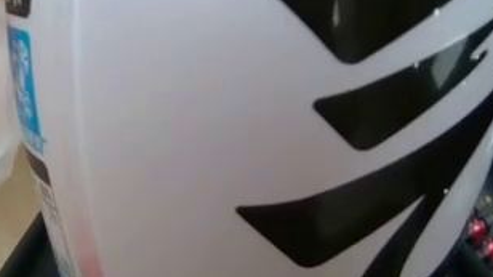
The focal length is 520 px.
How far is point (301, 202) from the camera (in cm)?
5.9
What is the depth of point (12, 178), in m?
0.345
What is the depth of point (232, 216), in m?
0.059
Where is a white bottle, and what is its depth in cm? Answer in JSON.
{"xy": [293, 186], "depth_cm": 5.8}
